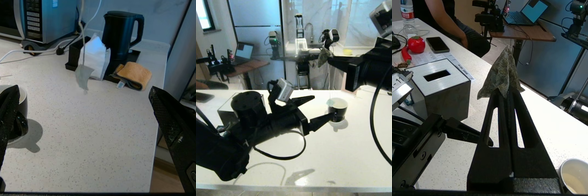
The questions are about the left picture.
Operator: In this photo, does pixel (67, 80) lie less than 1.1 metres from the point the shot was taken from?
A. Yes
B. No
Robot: A.
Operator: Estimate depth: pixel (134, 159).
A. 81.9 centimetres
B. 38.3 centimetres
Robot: B.
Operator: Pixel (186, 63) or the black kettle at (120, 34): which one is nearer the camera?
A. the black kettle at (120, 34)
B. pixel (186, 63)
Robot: A.
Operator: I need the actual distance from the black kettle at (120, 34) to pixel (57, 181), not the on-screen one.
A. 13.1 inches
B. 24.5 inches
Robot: B.
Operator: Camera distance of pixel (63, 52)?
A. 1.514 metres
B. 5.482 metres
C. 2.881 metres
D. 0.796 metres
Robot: D.
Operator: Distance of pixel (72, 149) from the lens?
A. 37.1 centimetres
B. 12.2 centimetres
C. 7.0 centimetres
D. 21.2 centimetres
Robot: A.
